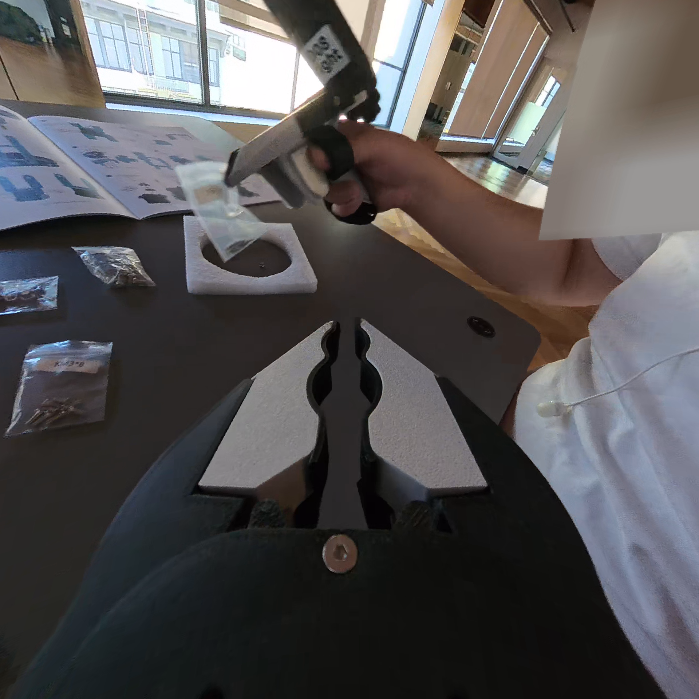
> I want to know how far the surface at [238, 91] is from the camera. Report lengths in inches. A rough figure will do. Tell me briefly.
132 inches from the camera.
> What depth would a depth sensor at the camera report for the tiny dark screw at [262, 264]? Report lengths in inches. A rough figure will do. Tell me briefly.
That's 12 inches.
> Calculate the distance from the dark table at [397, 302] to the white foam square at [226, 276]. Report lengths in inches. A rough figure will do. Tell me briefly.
They're about 7 inches apart.
